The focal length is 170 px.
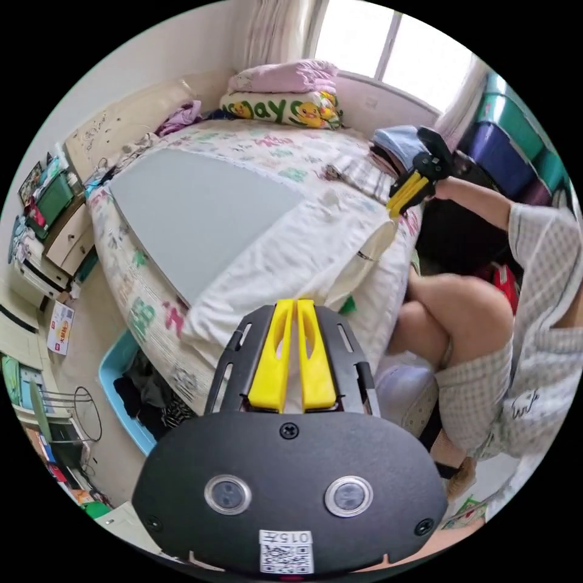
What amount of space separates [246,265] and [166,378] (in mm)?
292

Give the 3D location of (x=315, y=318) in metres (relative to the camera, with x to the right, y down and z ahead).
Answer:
(0.013, 0.013, 0.103)

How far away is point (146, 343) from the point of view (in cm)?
27.8

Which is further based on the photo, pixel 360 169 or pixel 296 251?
pixel 360 169

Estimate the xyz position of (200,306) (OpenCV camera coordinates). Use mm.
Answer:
(-175, 19, 294)

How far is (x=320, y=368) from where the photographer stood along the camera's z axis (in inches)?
2.88

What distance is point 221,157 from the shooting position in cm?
53.8

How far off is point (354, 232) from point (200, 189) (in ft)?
1.598

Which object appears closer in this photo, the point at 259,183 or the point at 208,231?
the point at 208,231

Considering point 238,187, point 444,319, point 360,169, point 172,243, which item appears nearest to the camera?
point 444,319

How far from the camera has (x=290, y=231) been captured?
38.7cm

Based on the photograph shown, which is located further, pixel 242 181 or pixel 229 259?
pixel 242 181

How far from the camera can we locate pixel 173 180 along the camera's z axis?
45.6cm

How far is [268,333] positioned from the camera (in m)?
0.094

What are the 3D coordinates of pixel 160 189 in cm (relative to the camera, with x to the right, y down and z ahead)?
(-49.1, -39.7, 43.5)

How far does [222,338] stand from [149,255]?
30.1cm

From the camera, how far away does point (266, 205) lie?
1.362 ft

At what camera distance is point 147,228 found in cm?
35.6

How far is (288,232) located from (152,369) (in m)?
0.691

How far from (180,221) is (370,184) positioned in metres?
0.667

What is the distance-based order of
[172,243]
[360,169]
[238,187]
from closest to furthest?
1. [172,243]
2. [238,187]
3. [360,169]

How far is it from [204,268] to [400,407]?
660 mm

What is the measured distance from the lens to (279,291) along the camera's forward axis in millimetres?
325
